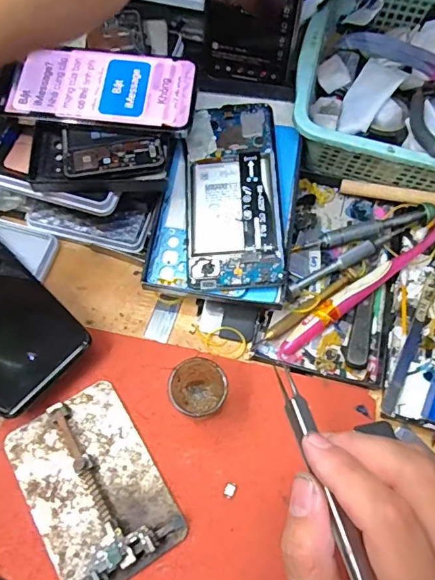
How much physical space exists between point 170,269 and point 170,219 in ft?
0.137

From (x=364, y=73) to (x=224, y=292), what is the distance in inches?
9.06

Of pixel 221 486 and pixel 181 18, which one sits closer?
pixel 221 486

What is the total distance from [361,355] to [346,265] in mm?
74

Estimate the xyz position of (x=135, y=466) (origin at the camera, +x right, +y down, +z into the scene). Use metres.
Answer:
(-0.055, 0.118, 0.311)

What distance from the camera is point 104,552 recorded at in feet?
0.911

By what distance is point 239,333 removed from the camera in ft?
1.159

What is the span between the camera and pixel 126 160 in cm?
33.0

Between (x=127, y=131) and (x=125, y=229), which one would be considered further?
(x=125, y=229)

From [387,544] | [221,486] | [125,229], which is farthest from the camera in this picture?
[125,229]

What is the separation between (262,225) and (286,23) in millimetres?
165

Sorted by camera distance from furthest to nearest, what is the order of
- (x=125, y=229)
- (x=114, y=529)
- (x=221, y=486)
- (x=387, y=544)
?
(x=125, y=229), (x=221, y=486), (x=114, y=529), (x=387, y=544)

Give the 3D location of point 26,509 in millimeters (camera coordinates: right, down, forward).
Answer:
(-123, 142, 300)

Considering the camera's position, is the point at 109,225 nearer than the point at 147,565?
No

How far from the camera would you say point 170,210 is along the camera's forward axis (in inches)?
14.21

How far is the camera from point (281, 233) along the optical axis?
1.105 feet

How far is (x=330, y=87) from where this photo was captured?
0.396 m

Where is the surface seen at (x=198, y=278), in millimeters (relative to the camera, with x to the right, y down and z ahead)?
(-14, -8, 335)

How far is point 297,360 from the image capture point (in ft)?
1.146

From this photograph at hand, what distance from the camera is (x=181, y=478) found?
0.312m

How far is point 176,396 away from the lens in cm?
31.7

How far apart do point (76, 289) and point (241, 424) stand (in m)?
0.167

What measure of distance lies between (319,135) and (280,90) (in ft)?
0.253
